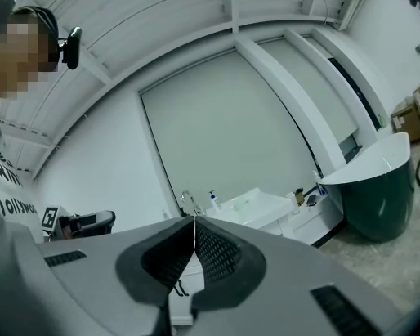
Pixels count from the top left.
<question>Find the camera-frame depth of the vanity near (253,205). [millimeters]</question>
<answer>748 millimeters.</answer>
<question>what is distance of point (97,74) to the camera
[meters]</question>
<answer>0.866 meters.</answer>
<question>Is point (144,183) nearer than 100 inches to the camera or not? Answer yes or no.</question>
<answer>Yes.</answer>
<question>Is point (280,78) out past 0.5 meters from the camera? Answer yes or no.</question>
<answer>Yes.</answer>
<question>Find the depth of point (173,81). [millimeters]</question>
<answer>1326 millimeters.</answer>
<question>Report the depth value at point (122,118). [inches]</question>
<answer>46.1 inches.</answer>
